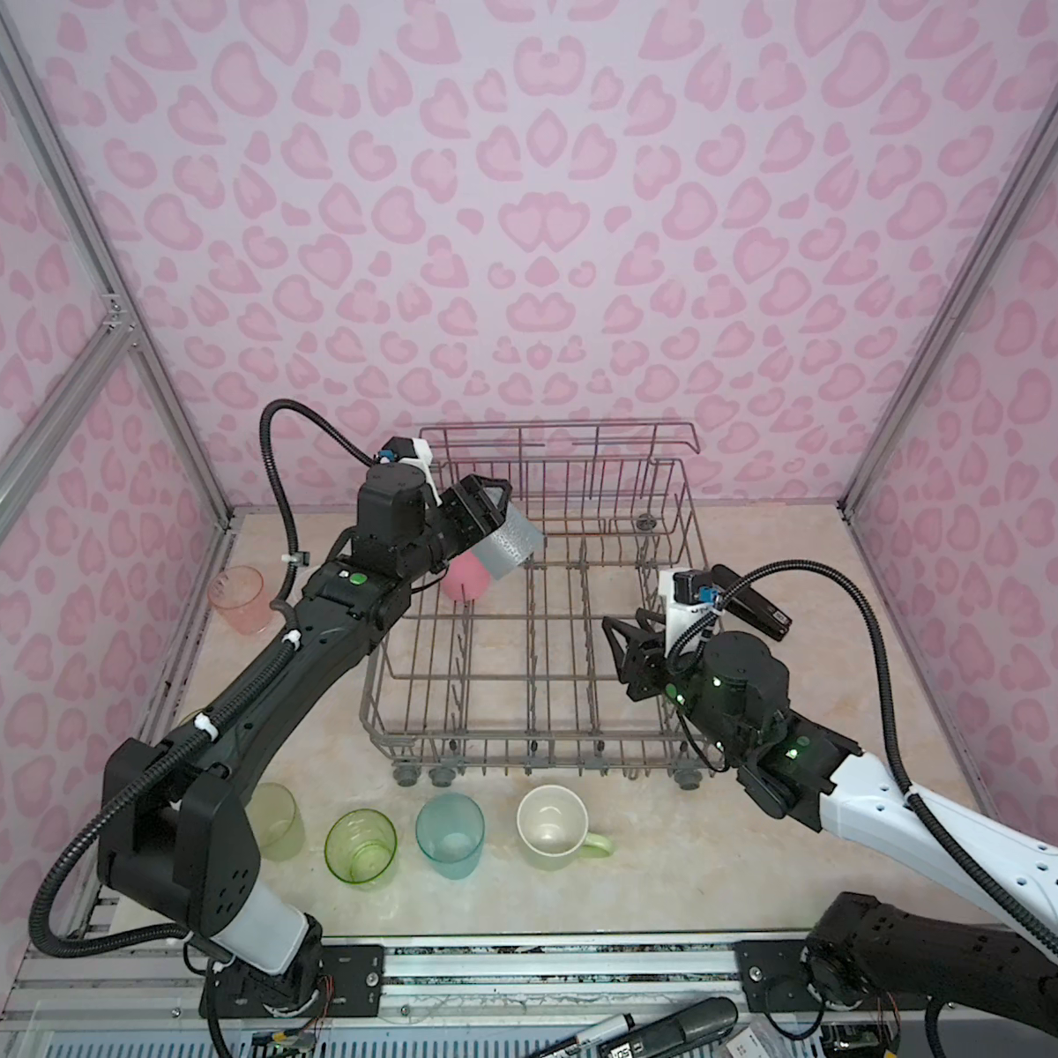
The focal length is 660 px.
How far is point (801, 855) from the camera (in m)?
0.837
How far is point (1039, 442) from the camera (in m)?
0.847
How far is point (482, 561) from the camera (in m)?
0.788
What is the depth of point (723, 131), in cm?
80.9
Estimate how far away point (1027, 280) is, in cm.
85.8
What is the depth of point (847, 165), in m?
0.833
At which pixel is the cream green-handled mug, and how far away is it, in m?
(553, 831), 0.844 m
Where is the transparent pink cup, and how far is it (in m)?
(253, 608), 1.030 m
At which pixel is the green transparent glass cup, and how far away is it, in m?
(361, 847), 0.842 m
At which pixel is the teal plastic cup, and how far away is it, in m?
(450, 830), 0.853 m
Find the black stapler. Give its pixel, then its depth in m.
(761, 608), 1.037 m
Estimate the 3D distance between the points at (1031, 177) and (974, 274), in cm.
12.3
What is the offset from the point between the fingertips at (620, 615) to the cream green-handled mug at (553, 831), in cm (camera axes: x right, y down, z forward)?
-7.3, 28.2, 7.0
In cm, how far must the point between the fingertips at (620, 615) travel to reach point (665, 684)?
11.9
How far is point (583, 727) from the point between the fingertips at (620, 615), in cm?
22.0
